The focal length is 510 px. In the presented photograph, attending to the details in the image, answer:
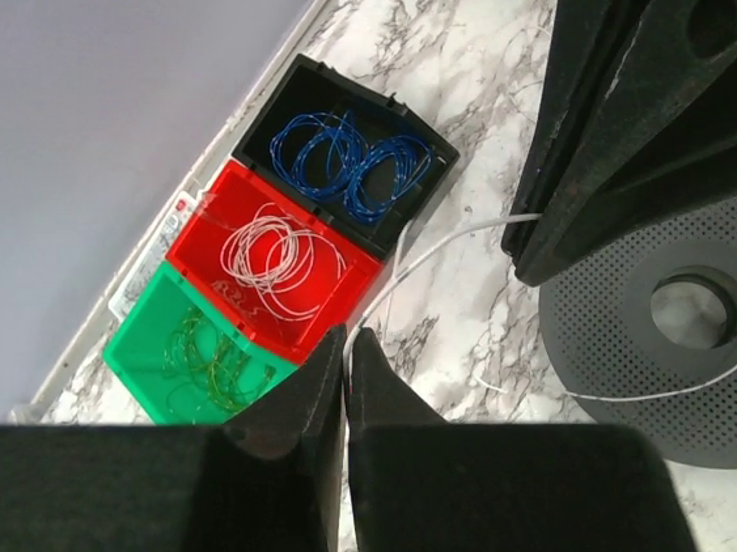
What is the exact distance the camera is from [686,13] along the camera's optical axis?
76mm

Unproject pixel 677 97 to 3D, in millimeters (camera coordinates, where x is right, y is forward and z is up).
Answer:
(50, 82, 29)

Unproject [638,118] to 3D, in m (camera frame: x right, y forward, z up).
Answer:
(0.048, 0.090, 0.028)

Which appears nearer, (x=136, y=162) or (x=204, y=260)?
(x=204, y=260)

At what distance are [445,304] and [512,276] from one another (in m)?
0.064

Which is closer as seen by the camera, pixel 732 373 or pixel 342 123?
pixel 732 373

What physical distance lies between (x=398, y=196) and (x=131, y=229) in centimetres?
36.5

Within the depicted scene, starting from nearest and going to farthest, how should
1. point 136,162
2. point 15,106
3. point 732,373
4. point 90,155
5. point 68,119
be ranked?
point 732,373
point 15,106
point 68,119
point 90,155
point 136,162

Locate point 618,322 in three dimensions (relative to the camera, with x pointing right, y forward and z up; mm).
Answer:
(170, 345, -32)

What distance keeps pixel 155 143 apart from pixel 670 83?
592 mm

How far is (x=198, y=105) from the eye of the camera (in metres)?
0.592

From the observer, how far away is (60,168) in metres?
0.524

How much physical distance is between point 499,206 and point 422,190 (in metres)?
0.072

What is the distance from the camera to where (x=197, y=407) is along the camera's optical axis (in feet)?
1.688

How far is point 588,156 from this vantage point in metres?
0.104

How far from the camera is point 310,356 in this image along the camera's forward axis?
11.9cm

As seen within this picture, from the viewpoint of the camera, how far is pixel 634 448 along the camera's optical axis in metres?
0.033

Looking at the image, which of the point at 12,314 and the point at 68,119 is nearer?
the point at 68,119

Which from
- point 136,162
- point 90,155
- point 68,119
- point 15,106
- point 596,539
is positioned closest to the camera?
point 596,539

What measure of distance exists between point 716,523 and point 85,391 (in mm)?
655

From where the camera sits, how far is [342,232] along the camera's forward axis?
0.448 metres

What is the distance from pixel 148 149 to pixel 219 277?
182 millimetres

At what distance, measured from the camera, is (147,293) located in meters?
0.509
